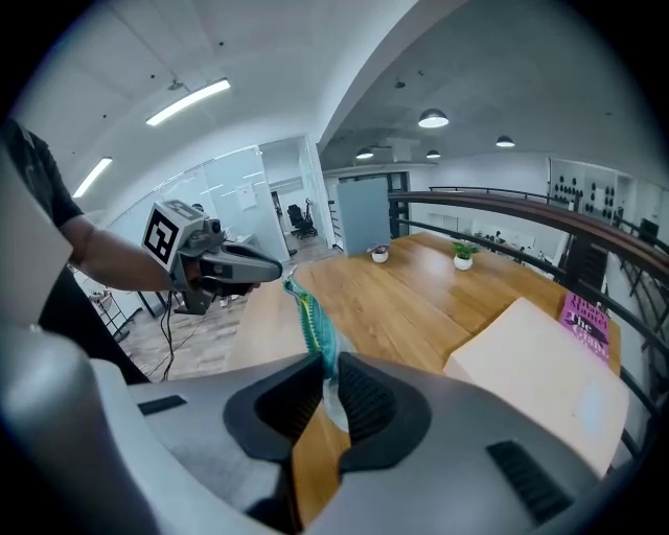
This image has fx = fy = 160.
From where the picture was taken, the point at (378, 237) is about 28.7 inches away.
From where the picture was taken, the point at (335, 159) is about 168.1 inches away.
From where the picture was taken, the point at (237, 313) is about 73.9 inches away.
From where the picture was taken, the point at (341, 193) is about 23.2 inches away.
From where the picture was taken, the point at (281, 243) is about 121.1 inches away.
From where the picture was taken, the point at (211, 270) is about 6.9 inches away.
